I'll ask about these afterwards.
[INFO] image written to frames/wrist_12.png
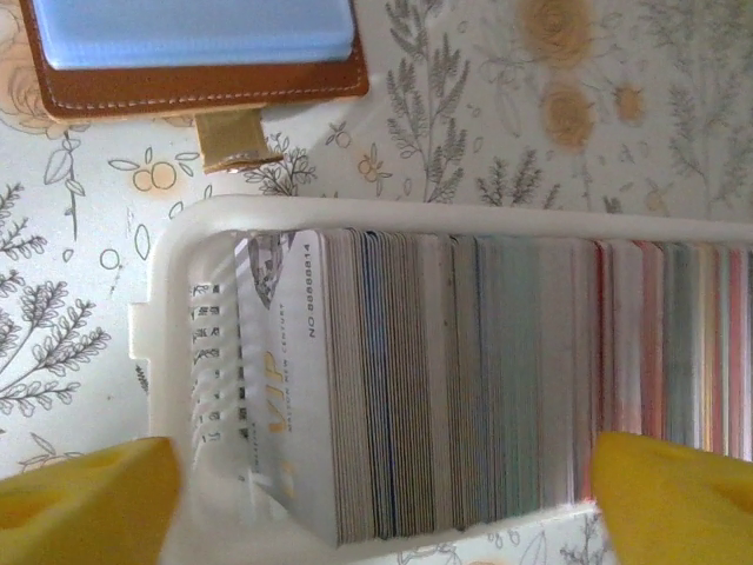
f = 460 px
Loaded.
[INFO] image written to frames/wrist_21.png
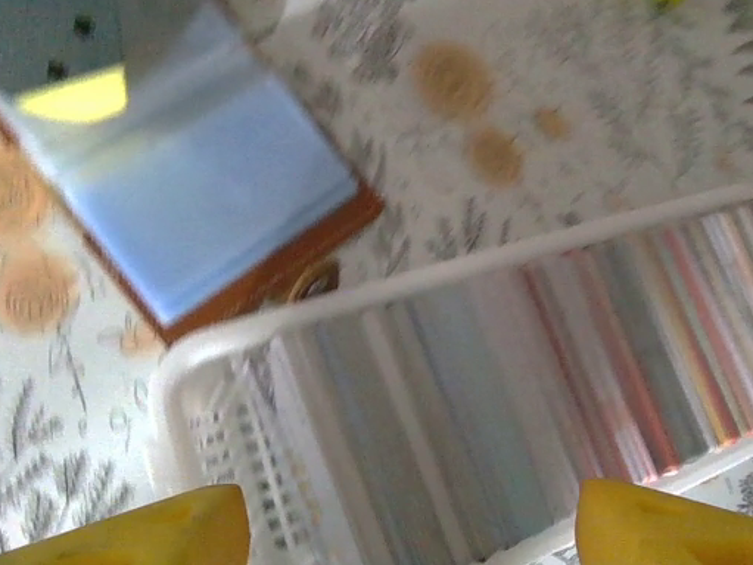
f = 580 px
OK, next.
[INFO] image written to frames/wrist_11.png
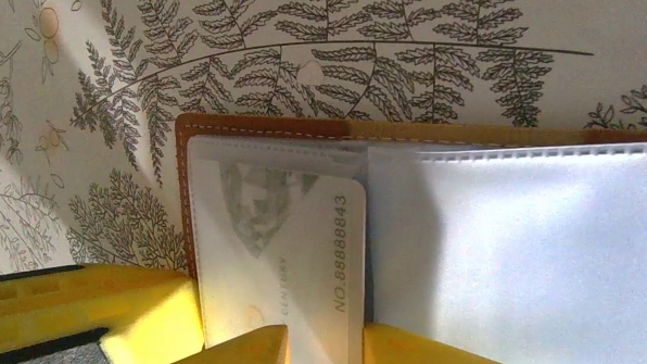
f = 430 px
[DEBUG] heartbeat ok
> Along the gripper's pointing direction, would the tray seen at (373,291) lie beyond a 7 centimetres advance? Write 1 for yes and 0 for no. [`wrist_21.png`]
1
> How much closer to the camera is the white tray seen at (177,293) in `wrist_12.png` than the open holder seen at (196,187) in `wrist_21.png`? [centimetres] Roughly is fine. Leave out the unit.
11
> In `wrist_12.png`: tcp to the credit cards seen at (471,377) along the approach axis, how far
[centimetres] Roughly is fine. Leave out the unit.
4
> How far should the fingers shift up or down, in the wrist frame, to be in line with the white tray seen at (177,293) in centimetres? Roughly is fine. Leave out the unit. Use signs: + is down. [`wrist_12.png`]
-2
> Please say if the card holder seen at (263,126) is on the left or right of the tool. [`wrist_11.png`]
left
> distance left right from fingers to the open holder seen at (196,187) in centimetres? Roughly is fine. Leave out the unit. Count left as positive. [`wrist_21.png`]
+8
